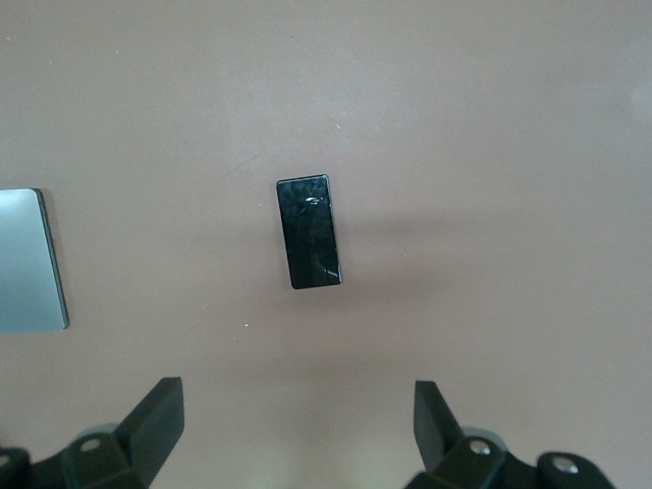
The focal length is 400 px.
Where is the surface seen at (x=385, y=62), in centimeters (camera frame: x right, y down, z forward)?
(7.5, -24.0, 51.3)

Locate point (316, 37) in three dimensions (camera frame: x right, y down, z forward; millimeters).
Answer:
(-16, -270, 507)

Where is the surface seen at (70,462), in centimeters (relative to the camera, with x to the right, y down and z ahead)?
(-6.6, 5.5, 10.0)

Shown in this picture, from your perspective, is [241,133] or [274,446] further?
[274,446]

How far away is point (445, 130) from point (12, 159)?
597mm

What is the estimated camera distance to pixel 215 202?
553mm

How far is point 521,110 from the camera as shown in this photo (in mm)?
525

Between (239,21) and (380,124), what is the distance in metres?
0.224

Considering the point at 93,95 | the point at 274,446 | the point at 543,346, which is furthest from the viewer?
the point at 274,446

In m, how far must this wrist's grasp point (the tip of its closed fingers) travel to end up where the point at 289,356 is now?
0.453

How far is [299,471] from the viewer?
0.645m

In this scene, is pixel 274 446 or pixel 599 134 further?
pixel 274 446

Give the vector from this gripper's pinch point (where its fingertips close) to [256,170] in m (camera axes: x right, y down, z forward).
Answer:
(-0.089, -0.164, 0.380)

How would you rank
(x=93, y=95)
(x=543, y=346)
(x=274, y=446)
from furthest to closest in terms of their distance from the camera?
1. (x=274, y=446)
2. (x=543, y=346)
3. (x=93, y=95)

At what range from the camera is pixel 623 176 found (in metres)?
0.542

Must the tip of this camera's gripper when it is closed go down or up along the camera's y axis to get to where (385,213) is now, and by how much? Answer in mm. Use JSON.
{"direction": "up", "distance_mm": 106}

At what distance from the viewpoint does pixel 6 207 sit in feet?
1.797

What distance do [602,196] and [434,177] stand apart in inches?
9.43

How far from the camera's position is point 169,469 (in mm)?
646

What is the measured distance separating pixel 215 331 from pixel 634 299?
62.7cm

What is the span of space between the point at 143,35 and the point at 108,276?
1.103ft

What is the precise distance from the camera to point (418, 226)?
559mm

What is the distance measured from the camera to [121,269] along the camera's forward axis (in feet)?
1.879

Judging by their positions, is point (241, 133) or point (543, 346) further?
point (543, 346)

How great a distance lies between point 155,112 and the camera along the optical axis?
20.76 inches

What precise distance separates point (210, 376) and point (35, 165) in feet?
1.285

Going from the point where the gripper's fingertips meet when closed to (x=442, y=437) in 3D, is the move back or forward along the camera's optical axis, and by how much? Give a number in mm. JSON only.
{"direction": "back", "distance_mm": 50}
